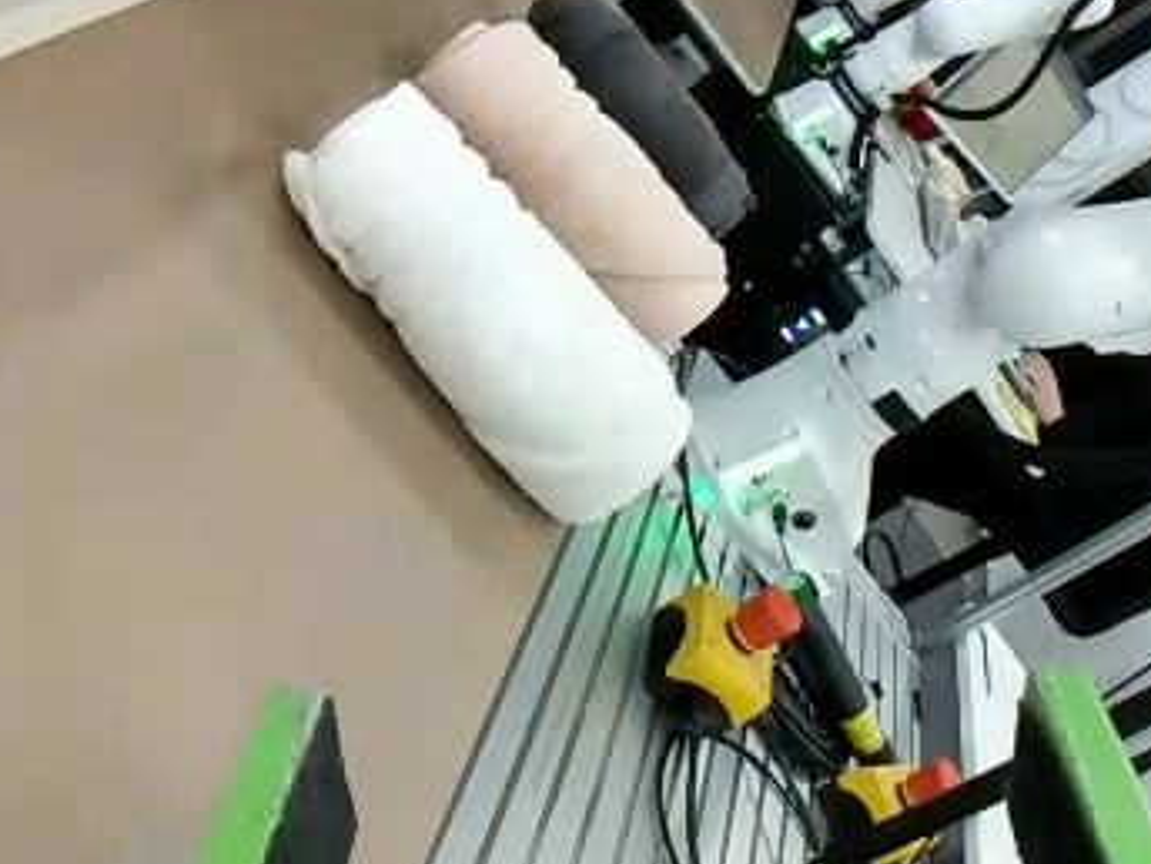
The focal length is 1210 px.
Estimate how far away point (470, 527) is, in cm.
50.4
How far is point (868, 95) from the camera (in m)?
2.185
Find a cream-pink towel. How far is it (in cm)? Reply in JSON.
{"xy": [573, 169], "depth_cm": 66.6}
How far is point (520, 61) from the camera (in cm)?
65.6
